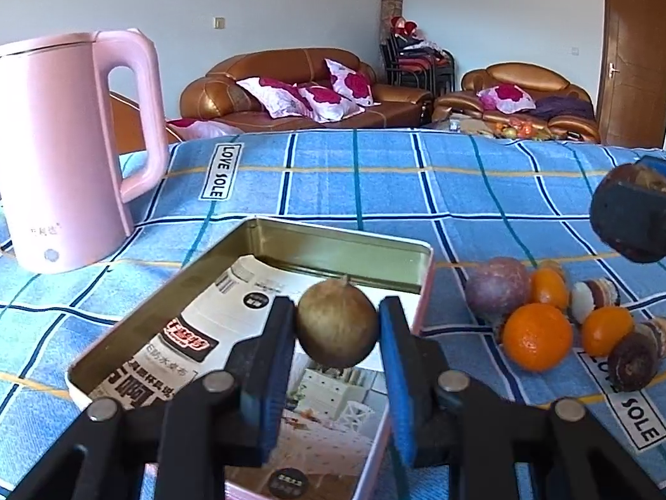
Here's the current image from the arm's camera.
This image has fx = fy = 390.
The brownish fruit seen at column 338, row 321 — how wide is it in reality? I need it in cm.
Roughly 2.7 cm.
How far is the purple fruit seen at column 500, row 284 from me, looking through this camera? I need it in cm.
Roughly 23.2 cm.
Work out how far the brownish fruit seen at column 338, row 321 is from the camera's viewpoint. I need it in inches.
Roughly 4.3 in.
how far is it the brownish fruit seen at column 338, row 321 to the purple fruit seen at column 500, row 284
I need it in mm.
Roughly 163 mm.
